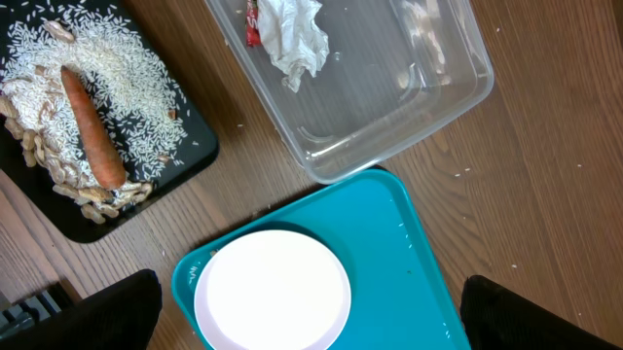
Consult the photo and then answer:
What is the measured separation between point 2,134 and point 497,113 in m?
0.550

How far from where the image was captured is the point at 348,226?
0.392 metres

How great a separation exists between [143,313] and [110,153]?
28.6 centimetres

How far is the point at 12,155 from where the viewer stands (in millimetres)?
316

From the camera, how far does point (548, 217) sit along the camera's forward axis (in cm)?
43.0

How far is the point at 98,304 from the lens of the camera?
0.070m

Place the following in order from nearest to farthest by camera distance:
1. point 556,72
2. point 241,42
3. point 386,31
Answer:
point 241,42 → point 386,31 → point 556,72

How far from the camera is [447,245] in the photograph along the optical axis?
0.419 meters

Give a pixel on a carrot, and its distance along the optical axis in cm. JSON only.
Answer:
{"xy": [92, 126], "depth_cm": 30.9}

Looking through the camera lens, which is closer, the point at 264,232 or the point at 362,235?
the point at 264,232

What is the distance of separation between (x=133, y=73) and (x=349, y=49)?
230 millimetres

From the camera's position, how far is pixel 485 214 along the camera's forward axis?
0.417 m

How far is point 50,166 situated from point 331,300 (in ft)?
1.135

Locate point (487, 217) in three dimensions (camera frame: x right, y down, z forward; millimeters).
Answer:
(232, 55, 419)

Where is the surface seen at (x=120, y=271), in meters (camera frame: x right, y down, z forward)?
(-0.225, 0.111, 0.365)

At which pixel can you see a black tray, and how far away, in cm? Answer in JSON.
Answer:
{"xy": [185, 146], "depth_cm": 34.2}

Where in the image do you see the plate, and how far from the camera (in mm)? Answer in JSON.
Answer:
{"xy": [273, 291], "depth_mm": 382}

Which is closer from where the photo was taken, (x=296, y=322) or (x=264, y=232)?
(x=264, y=232)

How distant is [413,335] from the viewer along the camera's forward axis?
436 millimetres

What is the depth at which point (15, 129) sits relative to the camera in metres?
0.315
